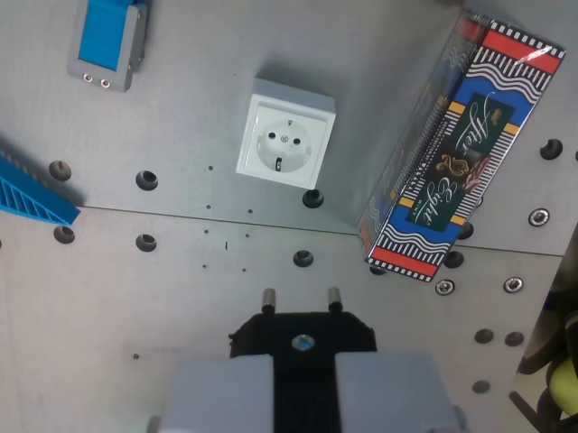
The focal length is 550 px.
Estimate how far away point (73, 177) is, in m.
0.454
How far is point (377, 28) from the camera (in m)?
0.402
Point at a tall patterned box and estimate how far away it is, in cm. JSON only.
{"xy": [494, 69], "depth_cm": 35.9}
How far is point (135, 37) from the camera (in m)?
0.373
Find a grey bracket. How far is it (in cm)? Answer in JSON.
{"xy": [117, 80], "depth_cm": 38.0}
